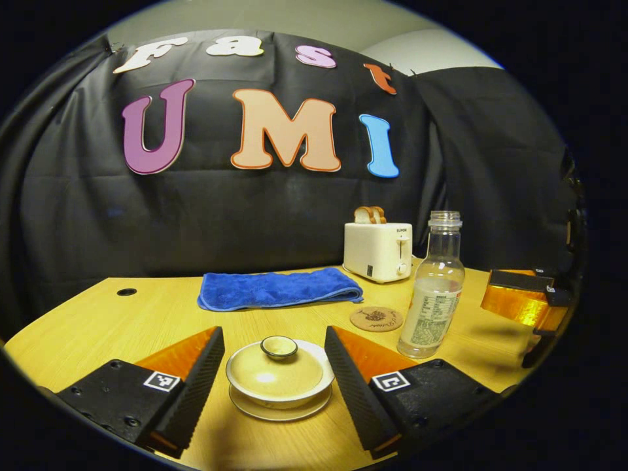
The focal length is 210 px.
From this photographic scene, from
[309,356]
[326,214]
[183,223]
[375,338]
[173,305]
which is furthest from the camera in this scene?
[326,214]

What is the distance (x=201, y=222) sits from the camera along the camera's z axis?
0.499 metres

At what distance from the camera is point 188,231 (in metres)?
0.490

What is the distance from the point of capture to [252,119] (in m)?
0.486

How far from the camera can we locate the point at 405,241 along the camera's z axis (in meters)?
0.467

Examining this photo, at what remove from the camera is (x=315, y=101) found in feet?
1.833

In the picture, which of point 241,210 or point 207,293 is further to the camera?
point 241,210

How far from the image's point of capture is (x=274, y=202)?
1.838 ft

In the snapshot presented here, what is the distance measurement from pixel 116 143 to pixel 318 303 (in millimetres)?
718

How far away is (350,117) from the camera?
2.016 ft

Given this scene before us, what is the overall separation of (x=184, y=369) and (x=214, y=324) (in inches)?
9.01

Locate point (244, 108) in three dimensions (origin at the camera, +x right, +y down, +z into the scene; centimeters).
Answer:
(-17.8, -41.6, 47.4)

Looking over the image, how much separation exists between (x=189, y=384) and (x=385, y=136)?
2.809ft

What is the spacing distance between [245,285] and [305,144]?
18.31 inches

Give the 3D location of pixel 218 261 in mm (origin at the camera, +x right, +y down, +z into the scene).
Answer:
(-263, 85, 536)

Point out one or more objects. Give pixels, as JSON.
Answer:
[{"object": "water bottle", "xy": [434, 288]}]

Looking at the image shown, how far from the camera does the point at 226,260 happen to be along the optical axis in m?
0.544

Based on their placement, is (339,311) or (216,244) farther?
(216,244)
